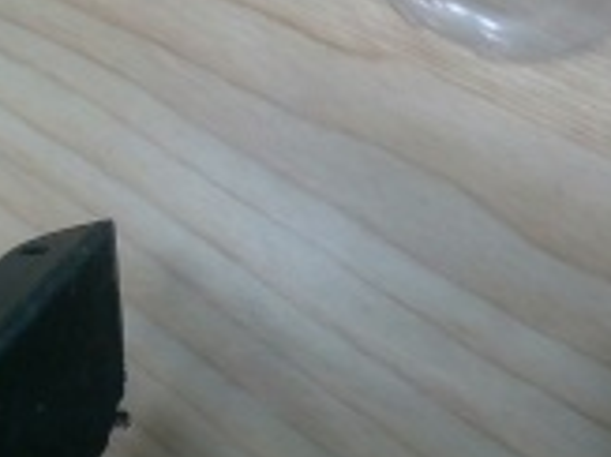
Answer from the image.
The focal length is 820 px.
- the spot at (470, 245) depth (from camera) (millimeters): 118
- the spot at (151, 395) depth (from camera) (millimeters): 111
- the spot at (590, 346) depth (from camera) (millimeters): 109
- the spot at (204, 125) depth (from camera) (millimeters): 132
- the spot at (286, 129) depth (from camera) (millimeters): 130
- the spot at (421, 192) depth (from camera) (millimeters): 123
